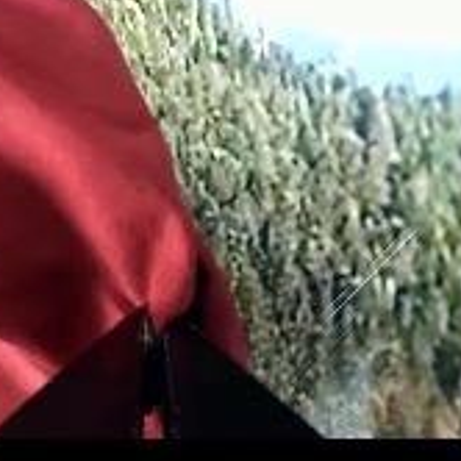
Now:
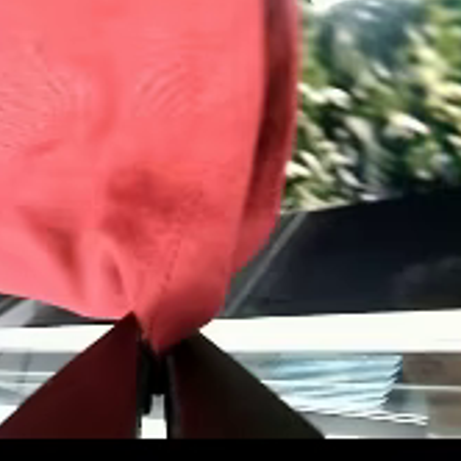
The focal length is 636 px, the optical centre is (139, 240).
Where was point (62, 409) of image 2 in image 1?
on the gripper
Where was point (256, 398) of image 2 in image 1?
on the gripper
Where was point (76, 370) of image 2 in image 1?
on the gripper
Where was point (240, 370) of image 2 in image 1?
on the gripper
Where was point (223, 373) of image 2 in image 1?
on the gripper
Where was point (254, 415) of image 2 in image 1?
on the gripper
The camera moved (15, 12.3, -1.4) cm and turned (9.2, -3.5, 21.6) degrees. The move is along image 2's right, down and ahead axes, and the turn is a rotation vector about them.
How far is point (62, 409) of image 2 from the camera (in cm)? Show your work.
In image 1: it moves with the camera, so can't triangulate
Depth: about 12.9 cm
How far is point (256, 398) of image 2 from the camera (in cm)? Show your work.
In image 1: it moves with the camera, so can't triangulate
Depth: about 13.5 cm
